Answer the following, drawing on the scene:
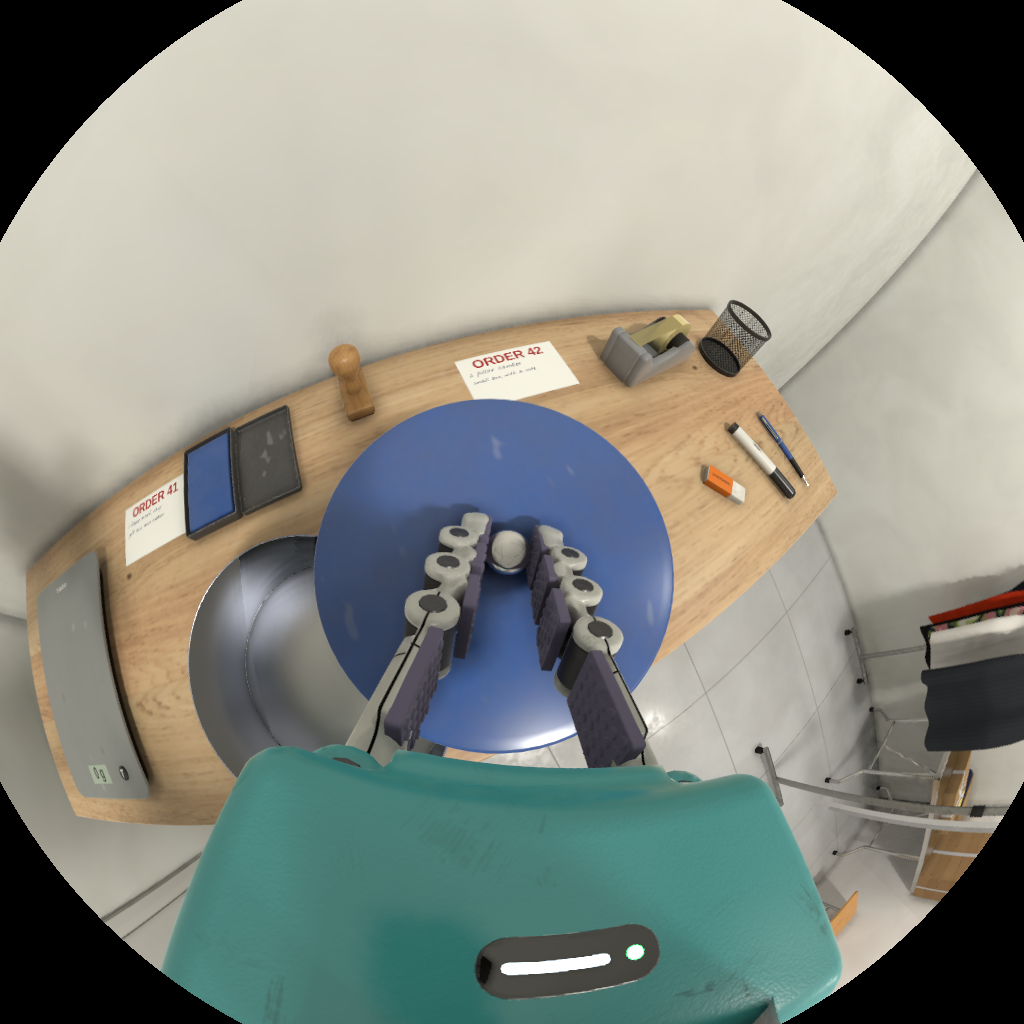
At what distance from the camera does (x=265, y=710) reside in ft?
0.71

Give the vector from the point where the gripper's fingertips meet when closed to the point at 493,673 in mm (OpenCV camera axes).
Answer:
(-8, 56, 4)

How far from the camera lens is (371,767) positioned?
4.3cm

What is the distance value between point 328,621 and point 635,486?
0.18 m

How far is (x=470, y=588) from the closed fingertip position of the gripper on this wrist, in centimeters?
4.7

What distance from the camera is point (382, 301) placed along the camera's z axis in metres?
0.29

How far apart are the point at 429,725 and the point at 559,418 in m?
0.18

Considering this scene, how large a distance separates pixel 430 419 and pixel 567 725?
0.597 feet

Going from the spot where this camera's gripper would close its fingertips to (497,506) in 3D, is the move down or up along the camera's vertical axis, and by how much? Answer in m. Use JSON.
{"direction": "up", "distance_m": 0.023}

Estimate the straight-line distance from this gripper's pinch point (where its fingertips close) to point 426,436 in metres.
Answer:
0.09

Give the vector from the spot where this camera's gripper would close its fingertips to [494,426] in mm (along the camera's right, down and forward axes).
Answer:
(-9, -70, 50)

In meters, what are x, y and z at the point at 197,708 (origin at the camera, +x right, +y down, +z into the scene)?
(-0.219, 0.137, 0.144)

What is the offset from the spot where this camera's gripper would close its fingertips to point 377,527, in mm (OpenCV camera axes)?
(-67, -13, 20)

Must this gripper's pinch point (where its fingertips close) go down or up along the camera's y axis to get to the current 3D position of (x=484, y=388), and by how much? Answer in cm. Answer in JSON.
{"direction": "up", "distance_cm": 15.5}

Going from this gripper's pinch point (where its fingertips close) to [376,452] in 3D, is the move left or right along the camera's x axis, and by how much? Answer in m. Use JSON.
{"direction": "left", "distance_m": 0.075}

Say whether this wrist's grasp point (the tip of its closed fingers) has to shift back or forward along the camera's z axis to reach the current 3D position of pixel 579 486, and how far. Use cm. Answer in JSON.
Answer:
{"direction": "forward", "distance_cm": 4.4}

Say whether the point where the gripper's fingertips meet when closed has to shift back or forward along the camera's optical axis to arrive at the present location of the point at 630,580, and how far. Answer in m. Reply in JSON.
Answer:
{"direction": "forward", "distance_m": 0.030}

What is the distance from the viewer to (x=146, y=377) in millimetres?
185

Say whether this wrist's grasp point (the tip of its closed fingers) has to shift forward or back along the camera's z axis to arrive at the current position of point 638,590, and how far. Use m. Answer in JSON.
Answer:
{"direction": "forward", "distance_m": 0.029}

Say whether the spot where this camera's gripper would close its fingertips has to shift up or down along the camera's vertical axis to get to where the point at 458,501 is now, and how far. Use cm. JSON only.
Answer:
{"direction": "up", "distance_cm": 2.6}
